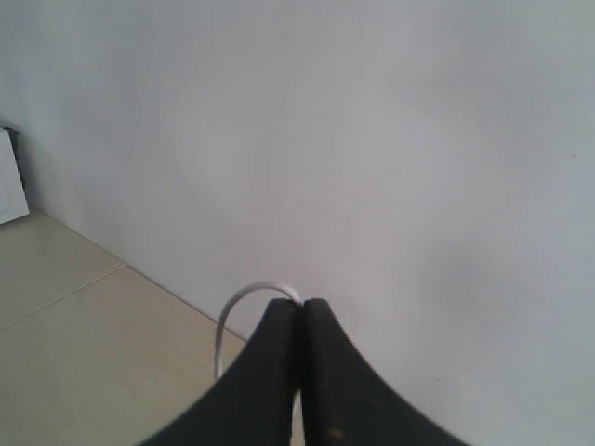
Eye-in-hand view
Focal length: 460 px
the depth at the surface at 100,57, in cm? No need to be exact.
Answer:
approximately 87 cm
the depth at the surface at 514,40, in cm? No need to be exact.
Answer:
approximately 43 cm
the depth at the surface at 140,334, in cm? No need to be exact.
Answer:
approximately 94 cm
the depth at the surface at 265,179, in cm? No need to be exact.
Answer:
approximately 72 cm
